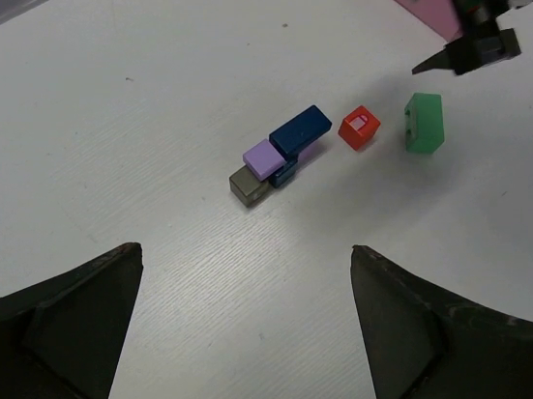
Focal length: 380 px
Question: Exercise: find the lateral displacement from the fingertips to the top purple block at 261,158.
Answer: 8 mm right

Question: Measure how far the dark blue block at 296,134 is from the gripper's fingertips.
Answer: around 251 mm

Question: Tell me how far the end effector's fingertips are from the green block at 425,136.
Answer: around 322 mm

Question: Along the gripper's forward direction, how far do the fingertips have left to the grey block at 249,189?
Answer: around 172 mm

